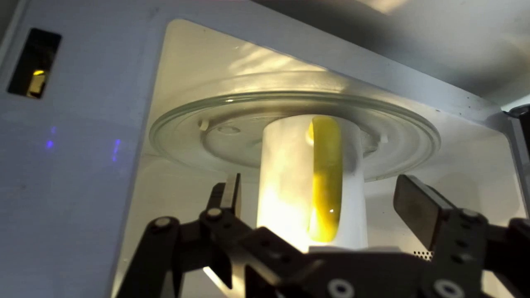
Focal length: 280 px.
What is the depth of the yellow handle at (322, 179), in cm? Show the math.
Physical size ≈ 1.7 cm
Edge pixels: (312, 179), (342, 179)
Size in pixels = 342 - 312 = 30 px
Distance from the camera = focal length × physical size / size in pixels = 280 × 1.7 / 30 = 15.9 cm
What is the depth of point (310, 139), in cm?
19.0
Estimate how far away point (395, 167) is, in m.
0.310
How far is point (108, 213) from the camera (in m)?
0.101
